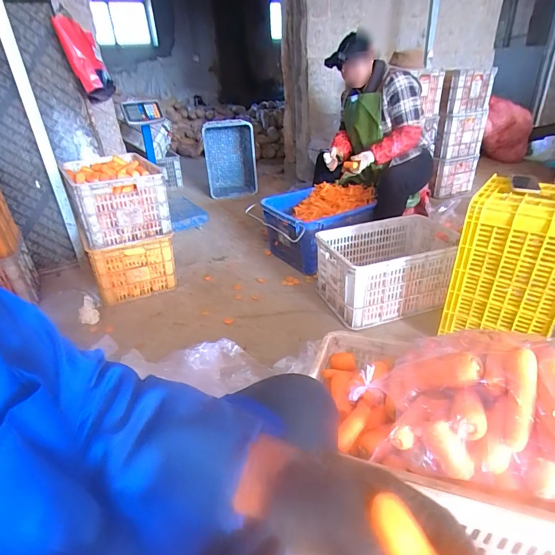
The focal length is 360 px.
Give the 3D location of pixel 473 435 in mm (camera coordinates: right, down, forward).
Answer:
(305, 246, 568)

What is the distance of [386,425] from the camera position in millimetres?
682

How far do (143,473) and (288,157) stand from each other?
2.665m

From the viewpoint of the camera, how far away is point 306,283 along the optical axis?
168.3 cm

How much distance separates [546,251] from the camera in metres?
0.981

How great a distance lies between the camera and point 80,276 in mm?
1905

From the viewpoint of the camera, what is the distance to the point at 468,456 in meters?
0.565

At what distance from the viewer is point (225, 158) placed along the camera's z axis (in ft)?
8.823

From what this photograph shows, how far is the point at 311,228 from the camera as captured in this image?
1.528 m

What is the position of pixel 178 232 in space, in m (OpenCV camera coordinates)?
(-0.585, -0.268, 2.159)

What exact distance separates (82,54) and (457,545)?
2227 mm

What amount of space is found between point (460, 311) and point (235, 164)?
1990 millimetres

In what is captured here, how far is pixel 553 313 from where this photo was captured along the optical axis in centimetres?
105.6

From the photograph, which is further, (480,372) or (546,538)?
(480,372)

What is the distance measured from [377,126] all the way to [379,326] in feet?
3.138

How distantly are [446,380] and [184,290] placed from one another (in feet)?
4.119

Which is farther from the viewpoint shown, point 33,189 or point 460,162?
point 460,162

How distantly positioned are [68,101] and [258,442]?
6.898 ft

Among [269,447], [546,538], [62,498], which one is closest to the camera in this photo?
[62,498]

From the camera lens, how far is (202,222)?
7.156 ft

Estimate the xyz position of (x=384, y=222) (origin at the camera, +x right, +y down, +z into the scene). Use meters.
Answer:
(0.463, -0.237, 1.573)

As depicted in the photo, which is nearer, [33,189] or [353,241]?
[353,241]

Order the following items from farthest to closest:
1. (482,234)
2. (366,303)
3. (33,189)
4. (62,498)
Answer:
(33,189) > (366,303) > (482,234) > (62,498)
